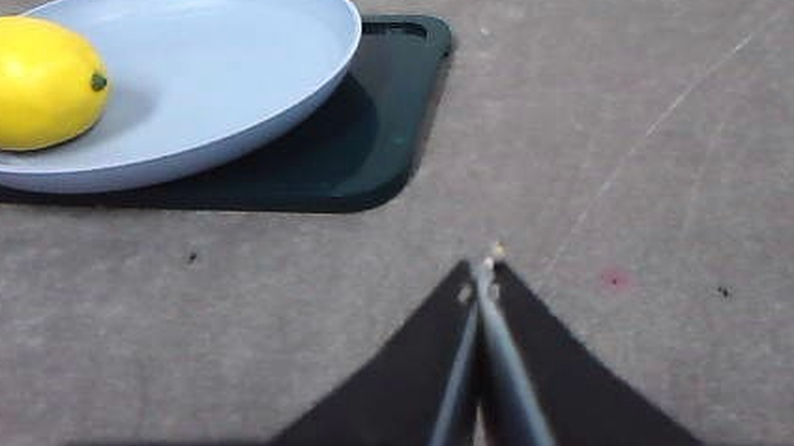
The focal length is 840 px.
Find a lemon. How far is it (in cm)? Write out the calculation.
Location: (15, 79)
Endpoints: (17, 15), (17, 150)
Span in the image = 150 − 15 = 135 px
Real span ≈ 5.7 cm
Depth = focal length × real span ÷ span in the image = 840 × 5.7 ÷ 135 = 35.5 cm
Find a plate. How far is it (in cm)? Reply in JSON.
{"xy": [223, 55], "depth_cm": 43.7}
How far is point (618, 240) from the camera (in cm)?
31.8
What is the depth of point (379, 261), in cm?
31.7
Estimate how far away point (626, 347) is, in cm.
27.5
